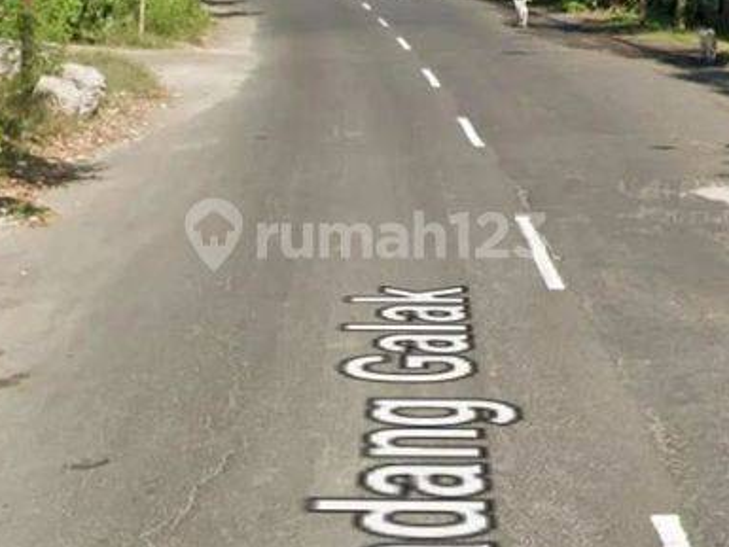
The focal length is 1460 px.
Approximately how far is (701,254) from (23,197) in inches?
264

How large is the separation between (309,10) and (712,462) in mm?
39436

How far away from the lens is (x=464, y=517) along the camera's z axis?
630 cm

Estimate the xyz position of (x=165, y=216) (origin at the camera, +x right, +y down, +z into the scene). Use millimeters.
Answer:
(-1851, -529, 13539)

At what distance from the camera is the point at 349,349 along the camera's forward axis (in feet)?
29.7

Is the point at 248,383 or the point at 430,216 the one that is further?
the point at 430,216

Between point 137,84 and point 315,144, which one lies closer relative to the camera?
point 315,144

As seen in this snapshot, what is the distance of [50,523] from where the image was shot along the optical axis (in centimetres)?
629

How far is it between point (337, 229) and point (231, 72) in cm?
1510

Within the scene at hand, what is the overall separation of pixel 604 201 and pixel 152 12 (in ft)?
70.0

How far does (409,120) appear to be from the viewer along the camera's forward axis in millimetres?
19997

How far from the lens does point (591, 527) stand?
244 inches

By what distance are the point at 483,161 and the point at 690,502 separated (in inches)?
402

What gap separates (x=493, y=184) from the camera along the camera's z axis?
48.9ft

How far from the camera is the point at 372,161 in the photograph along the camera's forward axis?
54.0ft

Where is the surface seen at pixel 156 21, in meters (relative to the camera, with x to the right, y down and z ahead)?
(-4.77, -5.76, 33.17)

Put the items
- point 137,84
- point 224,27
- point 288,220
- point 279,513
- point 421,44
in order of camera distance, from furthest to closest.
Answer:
point 224,27 > point 421,44 > point 137,84 > point 288,220 > point 279,513

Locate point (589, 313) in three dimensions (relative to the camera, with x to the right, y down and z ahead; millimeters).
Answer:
(1518, 267, 9814)

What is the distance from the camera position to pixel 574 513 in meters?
6.34

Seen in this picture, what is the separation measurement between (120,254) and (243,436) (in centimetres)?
484

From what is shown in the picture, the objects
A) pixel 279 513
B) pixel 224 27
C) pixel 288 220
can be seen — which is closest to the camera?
pixel 279 513

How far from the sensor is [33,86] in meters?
17.6

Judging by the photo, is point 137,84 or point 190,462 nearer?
point 190,462
